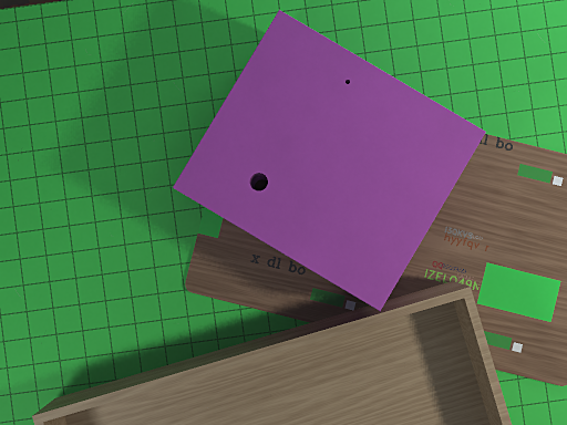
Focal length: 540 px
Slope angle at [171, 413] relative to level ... 0°
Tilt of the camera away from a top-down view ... 1°
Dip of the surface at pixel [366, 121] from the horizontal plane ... 0°
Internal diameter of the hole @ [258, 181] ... 0.6in
